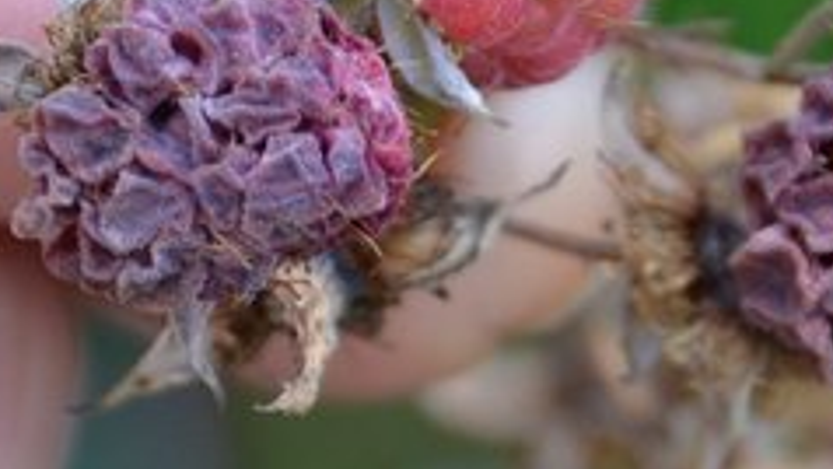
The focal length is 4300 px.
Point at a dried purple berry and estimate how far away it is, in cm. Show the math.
Pixel: (211, 141)
Opposite edges: (15, 232), (383, 64)
Apparent span = √((383 - 15)² + (232 - 64)²) = 405 px
True span ≈ 1.4 cm
Depth = focal length · true span / apparent span = 4300 · 1.4 / 405 = 14.9 cm
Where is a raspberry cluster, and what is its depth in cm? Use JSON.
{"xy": [775, 166], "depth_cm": 15.5}
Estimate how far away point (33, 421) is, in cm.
18.5
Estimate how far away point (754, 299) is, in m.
0.16
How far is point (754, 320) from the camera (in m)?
0.16
